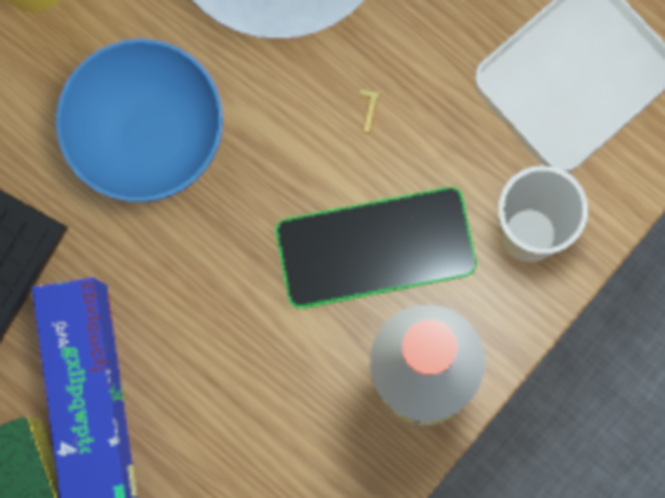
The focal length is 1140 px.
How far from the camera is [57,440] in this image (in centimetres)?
89.4

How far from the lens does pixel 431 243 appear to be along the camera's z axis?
0.934 metres

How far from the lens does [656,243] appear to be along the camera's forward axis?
164.3cm

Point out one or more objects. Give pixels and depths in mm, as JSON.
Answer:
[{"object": "bowl", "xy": [139, 120], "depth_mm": 973}]

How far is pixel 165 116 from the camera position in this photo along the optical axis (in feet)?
3.189
